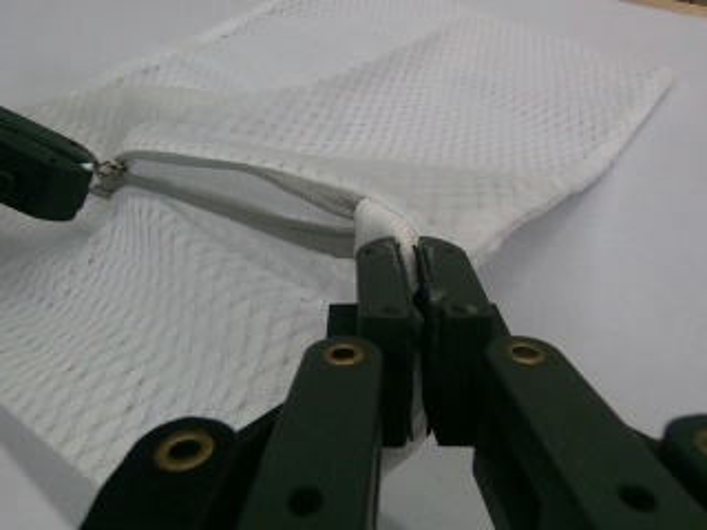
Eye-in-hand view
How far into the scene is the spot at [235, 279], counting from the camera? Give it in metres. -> I'd estimate 0.175 m.
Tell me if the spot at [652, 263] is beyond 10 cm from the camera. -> yes
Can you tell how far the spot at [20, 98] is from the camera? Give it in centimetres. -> It's 30.8 cm away.
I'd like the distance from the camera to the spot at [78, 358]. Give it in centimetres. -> Estimated at 17.6 cm.
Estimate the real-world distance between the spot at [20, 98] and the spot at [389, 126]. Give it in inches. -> It's about 9.2 in.
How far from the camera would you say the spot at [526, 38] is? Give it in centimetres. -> The depth is 32.5 cm.
